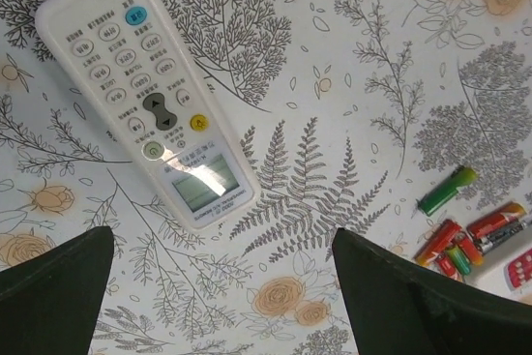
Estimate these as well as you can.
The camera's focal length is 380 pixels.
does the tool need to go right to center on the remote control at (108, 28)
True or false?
false
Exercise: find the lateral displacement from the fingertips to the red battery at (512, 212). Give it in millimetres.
right: 225 millimetres
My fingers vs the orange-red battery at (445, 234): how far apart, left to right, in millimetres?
right: 169 millimetres
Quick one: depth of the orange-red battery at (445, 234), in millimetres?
288 millimetres
